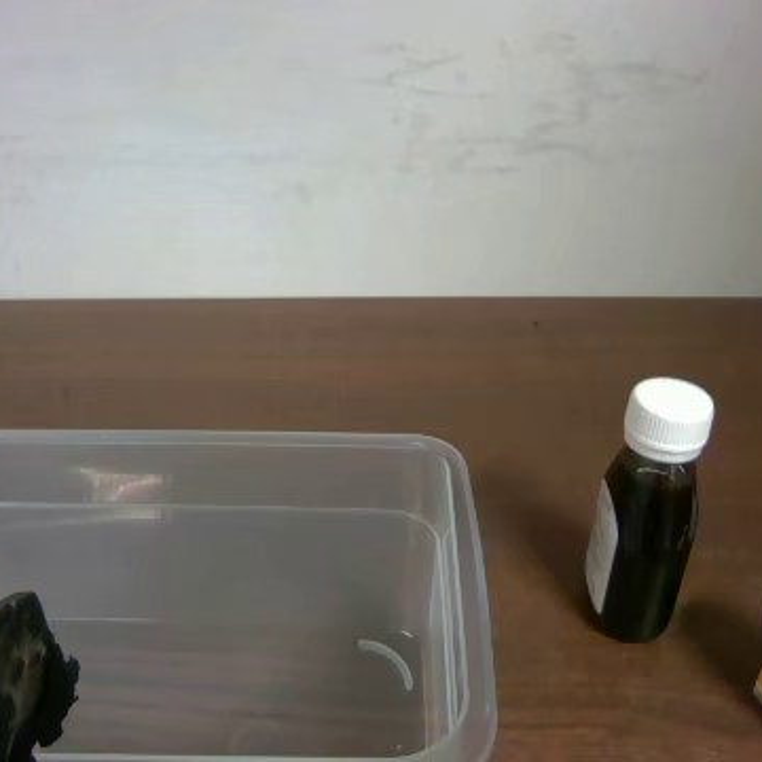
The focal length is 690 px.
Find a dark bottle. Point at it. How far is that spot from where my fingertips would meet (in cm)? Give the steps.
Where the fingertips would meet: at (377, 630), depth ≈ 9.5 cm
Dark bottle: at (646, 504), depth ≈ 26.7 cm
Ahead = object depth - fingertip depth = 26.7 - 9.5 = 17.2 cm
Right of the fingertips ≈ 10.5 cm
Down from the fingertips ≈ 1.5 cm
Straight-line distance = sqrt(ahead^2 + right^2 + down^2) = sqrt(17.2^2 + 10.5^2 + 1.5^2) = 20.2 cm
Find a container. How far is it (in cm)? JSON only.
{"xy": [250, 564], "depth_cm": 29.3}
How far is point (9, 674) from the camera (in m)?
0.079
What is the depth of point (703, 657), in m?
0.294
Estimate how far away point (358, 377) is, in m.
0.513
